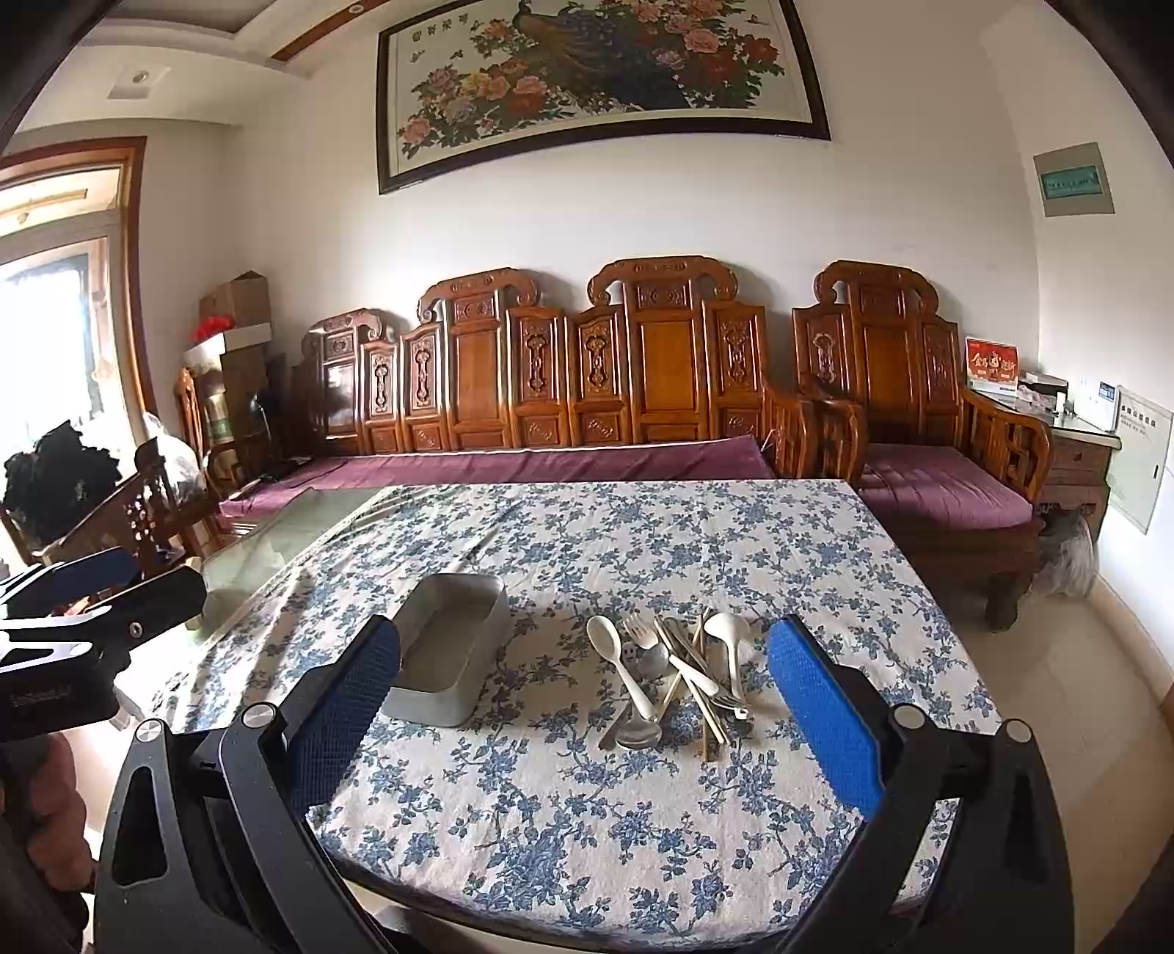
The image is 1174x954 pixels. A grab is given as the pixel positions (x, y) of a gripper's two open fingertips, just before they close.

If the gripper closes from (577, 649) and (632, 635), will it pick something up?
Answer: Yes

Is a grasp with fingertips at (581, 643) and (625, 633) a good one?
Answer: Yes

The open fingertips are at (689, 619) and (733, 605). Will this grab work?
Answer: No

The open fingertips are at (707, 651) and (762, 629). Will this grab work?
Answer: Yes

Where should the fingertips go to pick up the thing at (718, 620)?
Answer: [[711, 648], [757, 631]]

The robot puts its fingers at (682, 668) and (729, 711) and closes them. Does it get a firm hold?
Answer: No

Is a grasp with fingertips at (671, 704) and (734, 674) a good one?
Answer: Yes

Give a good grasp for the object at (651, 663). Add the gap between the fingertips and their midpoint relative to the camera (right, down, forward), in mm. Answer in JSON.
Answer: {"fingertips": [[682, 691], [721, 682]], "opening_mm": 43, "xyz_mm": [121, 196, 423]}

